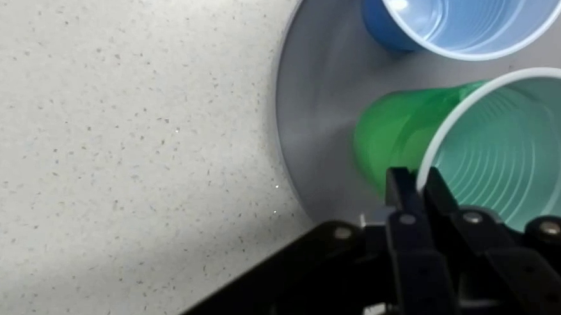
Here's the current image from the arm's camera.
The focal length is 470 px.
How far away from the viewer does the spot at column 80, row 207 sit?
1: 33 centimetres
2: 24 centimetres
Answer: 1
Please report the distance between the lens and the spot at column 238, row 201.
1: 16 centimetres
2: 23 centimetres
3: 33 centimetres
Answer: 3
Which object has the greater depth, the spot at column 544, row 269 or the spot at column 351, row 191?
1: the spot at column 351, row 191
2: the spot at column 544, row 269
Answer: 1
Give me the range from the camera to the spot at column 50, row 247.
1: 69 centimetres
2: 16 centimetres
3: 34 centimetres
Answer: 3
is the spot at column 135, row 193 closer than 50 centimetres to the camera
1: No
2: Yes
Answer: 2
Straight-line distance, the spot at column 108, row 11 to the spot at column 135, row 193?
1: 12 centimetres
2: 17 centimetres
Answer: 1
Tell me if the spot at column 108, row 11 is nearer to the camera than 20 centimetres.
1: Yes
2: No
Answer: 2
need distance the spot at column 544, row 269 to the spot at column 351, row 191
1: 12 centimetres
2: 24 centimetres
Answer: 2
